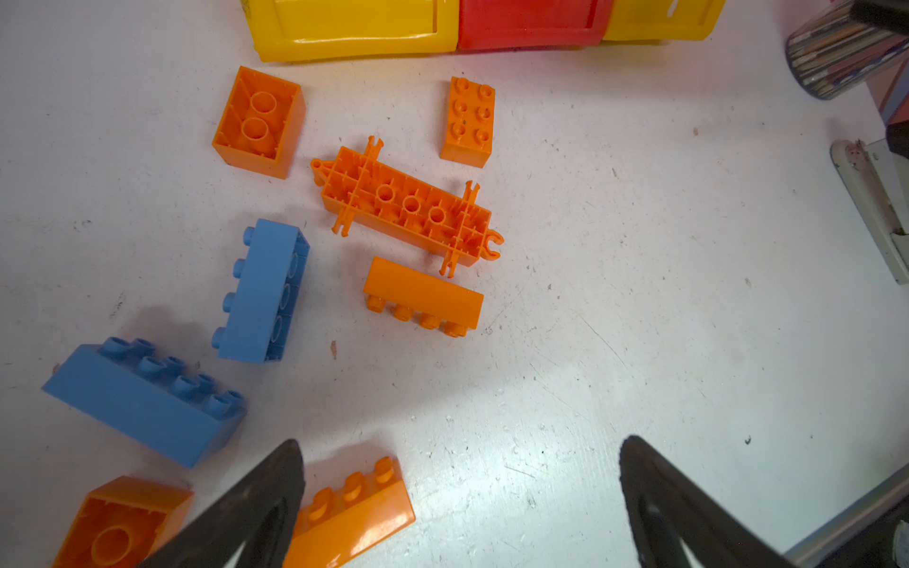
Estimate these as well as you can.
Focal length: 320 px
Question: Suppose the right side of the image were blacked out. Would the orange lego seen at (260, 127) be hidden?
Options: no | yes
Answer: no

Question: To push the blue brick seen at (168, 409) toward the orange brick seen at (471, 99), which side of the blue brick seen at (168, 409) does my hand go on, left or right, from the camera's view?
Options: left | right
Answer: left

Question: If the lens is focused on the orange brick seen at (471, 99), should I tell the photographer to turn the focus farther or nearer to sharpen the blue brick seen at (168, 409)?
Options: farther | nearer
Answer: nearer

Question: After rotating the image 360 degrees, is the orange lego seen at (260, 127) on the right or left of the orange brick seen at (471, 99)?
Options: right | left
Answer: left

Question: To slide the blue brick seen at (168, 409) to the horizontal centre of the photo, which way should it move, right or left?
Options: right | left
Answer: right

